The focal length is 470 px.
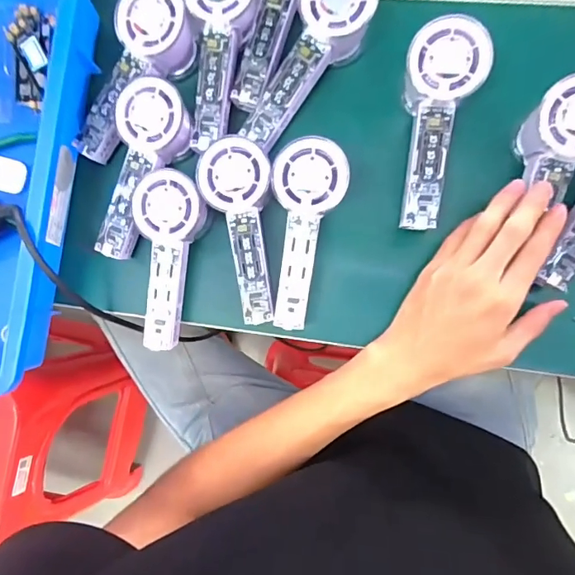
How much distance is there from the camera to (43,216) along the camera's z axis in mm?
374

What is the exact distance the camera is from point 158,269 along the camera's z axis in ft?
1.319

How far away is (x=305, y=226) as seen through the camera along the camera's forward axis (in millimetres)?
385

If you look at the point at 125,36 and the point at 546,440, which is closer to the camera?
the point at 125,36

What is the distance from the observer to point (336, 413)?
38.9 cm

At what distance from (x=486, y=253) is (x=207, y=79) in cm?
26.0

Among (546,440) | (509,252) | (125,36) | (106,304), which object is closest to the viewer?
(509,252)

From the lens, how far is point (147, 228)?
1.271ft

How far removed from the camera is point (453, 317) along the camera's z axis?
368mm

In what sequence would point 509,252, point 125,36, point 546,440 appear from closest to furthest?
point 509,252, point 125,36, point 546,440

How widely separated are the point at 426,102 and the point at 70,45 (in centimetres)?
28.5

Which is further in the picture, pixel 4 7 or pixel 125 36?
pixel 4 7

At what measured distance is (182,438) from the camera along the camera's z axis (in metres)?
0.601

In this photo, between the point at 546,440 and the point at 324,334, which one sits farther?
the point at 546,440

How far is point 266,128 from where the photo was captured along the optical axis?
40.8 centimetres

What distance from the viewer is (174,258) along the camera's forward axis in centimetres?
39.9

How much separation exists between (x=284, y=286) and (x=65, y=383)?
658 millimetres

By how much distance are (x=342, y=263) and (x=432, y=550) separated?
0.806 feet

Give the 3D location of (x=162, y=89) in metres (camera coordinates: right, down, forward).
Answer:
(-0.101, -0.157, 0.386)

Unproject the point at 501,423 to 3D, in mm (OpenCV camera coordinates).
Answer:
(243, 157, 557)

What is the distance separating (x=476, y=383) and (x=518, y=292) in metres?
0.233

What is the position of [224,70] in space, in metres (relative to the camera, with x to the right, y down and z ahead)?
(-0.054, -0.178, 0.406)

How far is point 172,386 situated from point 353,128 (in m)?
0.376
